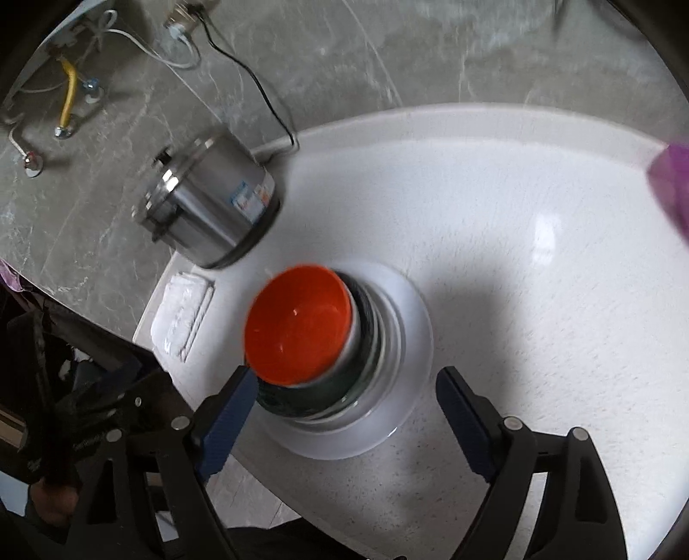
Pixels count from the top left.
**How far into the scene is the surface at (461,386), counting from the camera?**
9.1 cm

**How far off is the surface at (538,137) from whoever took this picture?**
25.8 cm

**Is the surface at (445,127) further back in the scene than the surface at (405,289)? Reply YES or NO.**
YES

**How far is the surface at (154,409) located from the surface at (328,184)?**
43.2 cm

